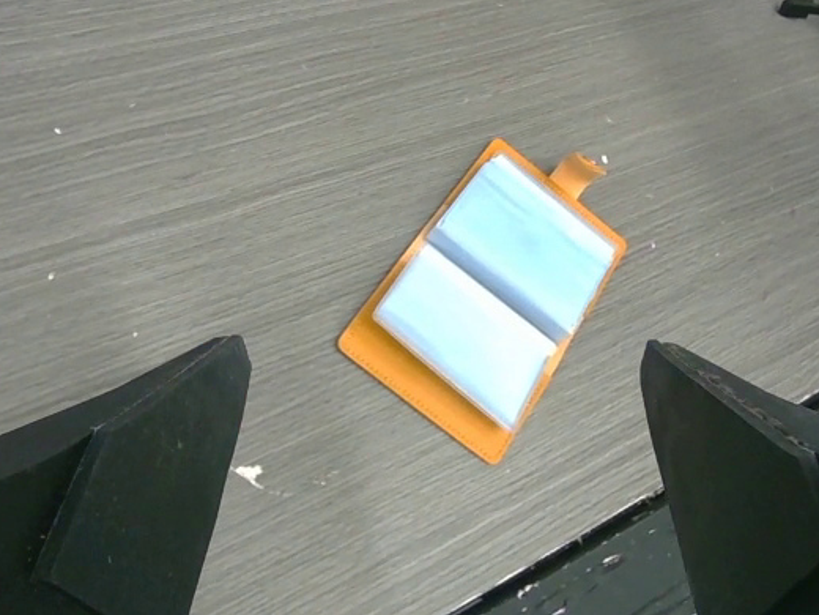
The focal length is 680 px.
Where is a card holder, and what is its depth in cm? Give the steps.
Location: (471, 420)
Edges: (414, 406), (593, 163)
Apparent size = √((593 - 414)² + (406 - 163)²) = 302 px
Actual size ≈ 17.0 cm
Depth = focal length × actual size / apparent size = 680 × 17.0 / 302 = 38.3 cm
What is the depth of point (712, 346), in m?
0.420
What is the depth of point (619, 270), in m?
0.412
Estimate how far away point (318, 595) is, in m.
0.308
